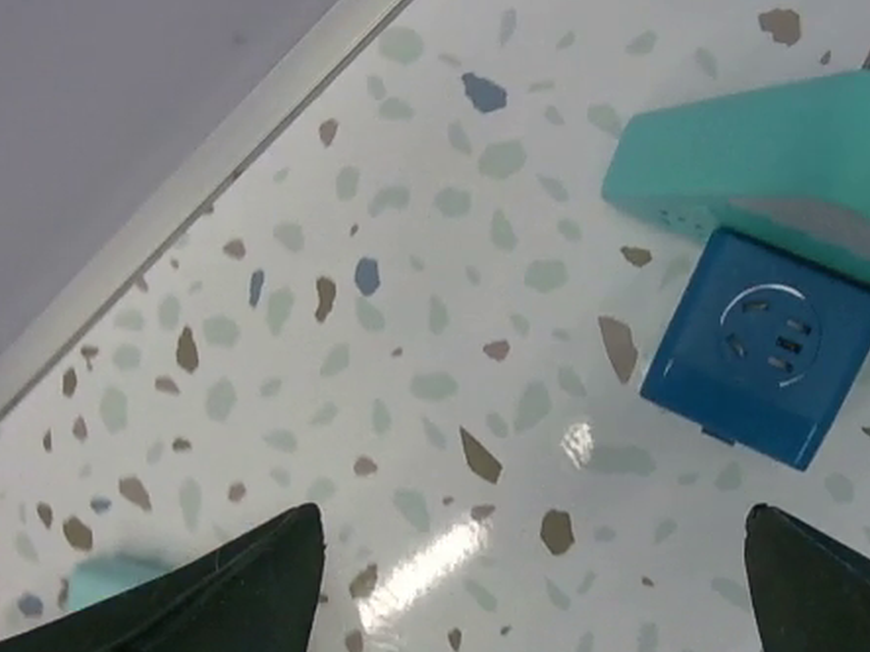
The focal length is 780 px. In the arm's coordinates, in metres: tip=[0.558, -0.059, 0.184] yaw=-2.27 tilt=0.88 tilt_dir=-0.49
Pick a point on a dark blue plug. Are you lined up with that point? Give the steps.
Dark blue plug: at (770, 334)
Where the gripper would land if lowered straight down: (641, 468)
Error right in the picture: about 0.048 m
Error up in the picture: about 0.046 m
Picture right, in the arm's axes = (cos(yaw), sin(yaw)) = (cos(-2.27), sin(-2.27)) = (-0.644, -0.765)
Picture up, in the arm's axes = (-sin(yaw), cos(yaw)) = (0.765, -0.644)
Move = error right * picture right + error up * picture up = 0.048 * (-0.644, -0.765) + 0.046 * (0.765, -0.644) = (0.004, -0.066) m
Target = tip + move = (0.558, -0.059) + (0.004, -0.066) = (0.562, -0.125) m
Distance to move = sqrt(0.004^2 + (-0.066)^2) = 0.066 m
Lined up (within 0.02 m)? 0.066 >= 0.02, so no
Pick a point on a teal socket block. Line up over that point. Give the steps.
Teal socket block: at (849, 171)
Where the gripper would land if lowered straight down: (641, 468)
Error right in the picture: about 0.063 m
Error up in the picture: about 0.075 m
Picture right, in the arm's axes = (cos(yaw), sin(yaw)) = (cos(-2.27), sin(-2.27)) = (-0.644, -0.765)
Picture up, in the arm's axes = (-sin(yaw), cos(yaw)) = (0.765, -0.644)
Move = error right * picture right + error up * picture up = 0.063 * (-0.644, -0.765) + 0.075 * (0.765, -0.644) = (0.017, -0.096) m
Target = tip + move = (0.558, -0.059) + (0.017, -0.096) = (0.575, -0.155) m
Distance to move = sqrt(0.017^2 + (-0.096)^2) = 0.097 m
Already lined up (within 0.02 m)? 0.097 >= 0.02, so no
